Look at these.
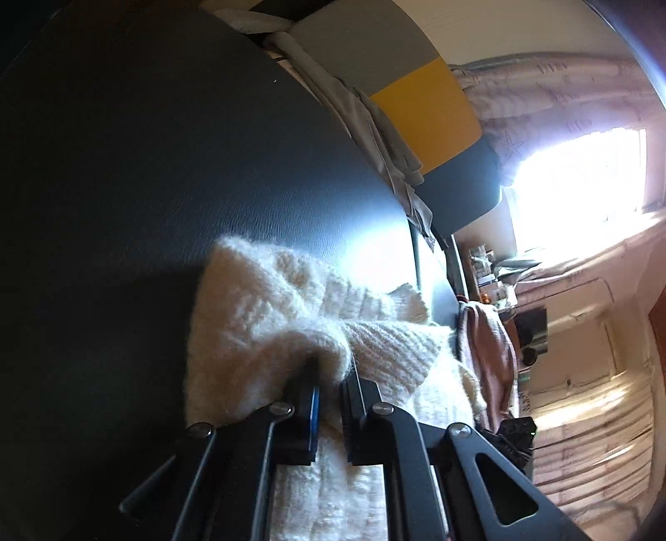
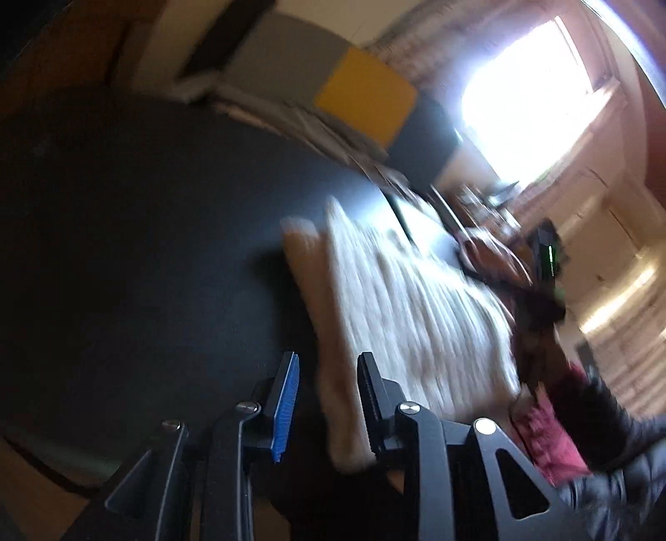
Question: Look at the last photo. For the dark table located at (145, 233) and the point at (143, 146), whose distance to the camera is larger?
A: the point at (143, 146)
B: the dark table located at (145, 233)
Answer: A: the point at (143, 146)

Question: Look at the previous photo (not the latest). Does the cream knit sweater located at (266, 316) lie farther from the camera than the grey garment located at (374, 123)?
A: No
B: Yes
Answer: A: No

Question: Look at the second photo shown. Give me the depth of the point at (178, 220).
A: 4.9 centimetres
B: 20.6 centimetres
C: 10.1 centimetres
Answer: B: 20.6 centimetres

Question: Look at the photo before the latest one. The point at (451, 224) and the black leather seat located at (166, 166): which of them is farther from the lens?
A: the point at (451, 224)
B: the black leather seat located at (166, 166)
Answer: A: the point at (451, 224)

